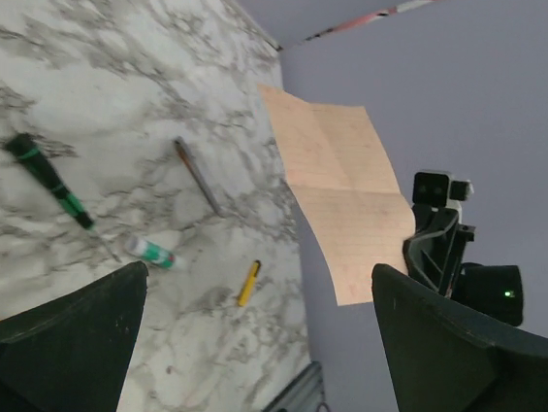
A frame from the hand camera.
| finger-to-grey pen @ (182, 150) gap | 15 inches |
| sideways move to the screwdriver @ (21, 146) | left: 8 inches |
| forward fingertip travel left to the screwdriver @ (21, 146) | 6 inches |
